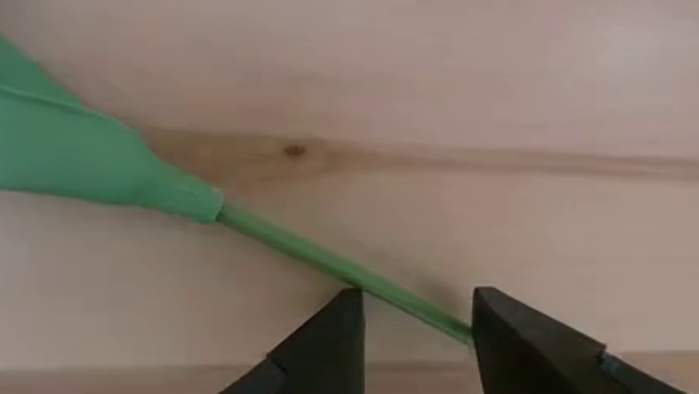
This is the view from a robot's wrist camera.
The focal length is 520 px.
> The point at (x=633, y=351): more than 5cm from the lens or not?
yes
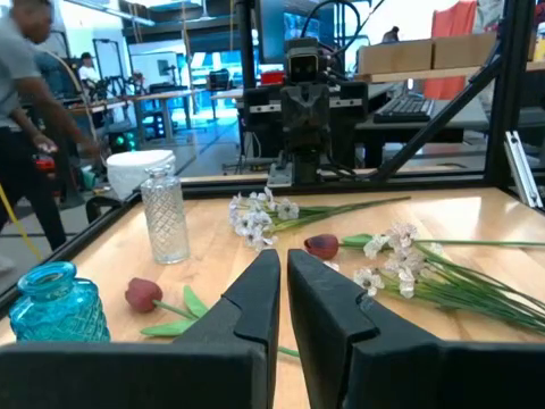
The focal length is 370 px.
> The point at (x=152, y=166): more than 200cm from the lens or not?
yes
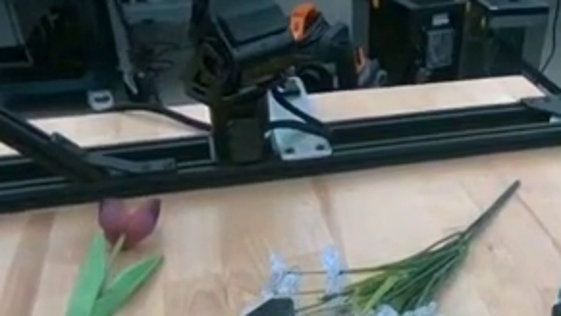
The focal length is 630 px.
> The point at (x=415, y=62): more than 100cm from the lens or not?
yes
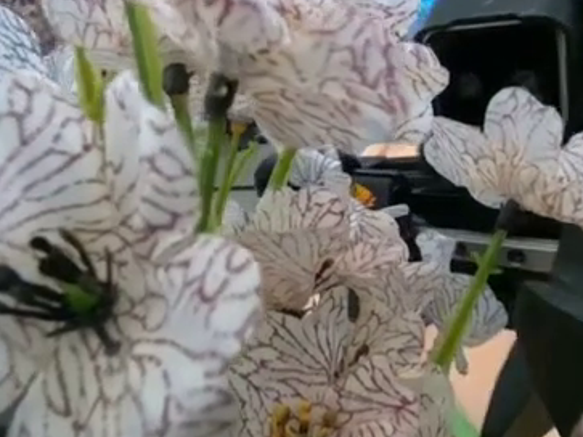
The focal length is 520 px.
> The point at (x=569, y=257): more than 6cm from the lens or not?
yes
